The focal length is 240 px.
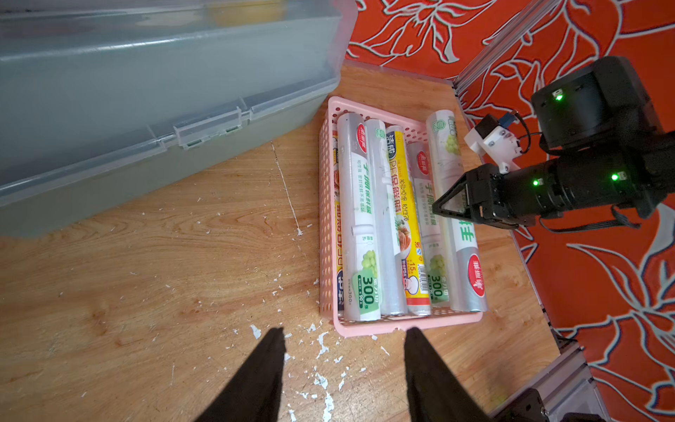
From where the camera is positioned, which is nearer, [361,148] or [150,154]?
[150,154]

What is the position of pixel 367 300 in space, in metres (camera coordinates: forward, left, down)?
(0.303, -0.034, 0.114)

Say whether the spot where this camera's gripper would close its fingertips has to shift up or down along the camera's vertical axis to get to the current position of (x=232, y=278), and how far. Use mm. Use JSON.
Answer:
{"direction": "down", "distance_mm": 45}

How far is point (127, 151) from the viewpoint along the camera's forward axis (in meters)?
0.218

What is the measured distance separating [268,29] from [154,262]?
0.938 feet

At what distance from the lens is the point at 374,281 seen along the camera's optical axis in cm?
31.5

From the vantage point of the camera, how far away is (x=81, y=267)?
0.874 ft

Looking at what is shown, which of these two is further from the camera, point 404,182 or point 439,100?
point 439,100

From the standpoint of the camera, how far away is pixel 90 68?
16.0cm

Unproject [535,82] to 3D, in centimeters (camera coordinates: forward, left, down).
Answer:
(62.0, -51.1, -30.2)

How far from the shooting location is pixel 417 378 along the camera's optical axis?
0.261 feet

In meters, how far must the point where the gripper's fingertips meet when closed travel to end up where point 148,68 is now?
0.230

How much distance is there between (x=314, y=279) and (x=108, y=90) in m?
0.301

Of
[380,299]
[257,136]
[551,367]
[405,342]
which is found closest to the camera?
[405,342]

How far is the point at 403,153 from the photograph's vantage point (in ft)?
1.408

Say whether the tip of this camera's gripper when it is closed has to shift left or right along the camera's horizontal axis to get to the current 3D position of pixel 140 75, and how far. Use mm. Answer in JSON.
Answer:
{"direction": "left", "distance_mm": 157}

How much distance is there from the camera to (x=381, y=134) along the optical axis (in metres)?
0.419

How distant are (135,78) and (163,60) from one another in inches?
1.00

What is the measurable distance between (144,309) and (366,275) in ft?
0.884

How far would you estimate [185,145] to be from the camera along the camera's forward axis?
0.814 ft

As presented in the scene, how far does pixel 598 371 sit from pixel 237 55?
0.920 meters

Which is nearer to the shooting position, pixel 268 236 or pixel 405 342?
pixel 405 342

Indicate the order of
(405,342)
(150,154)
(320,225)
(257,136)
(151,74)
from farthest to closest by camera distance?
(320,225) → (257,136) → (150,154) → (151,74) → (405,342)

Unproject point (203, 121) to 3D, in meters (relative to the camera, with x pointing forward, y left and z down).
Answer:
(0.244, 0.142, -0.080)

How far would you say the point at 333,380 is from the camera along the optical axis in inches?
13.13

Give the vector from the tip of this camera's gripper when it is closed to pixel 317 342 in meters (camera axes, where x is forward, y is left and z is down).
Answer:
(0.245, 0.033, 0.135)

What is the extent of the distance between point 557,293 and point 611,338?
11.5 centimetres
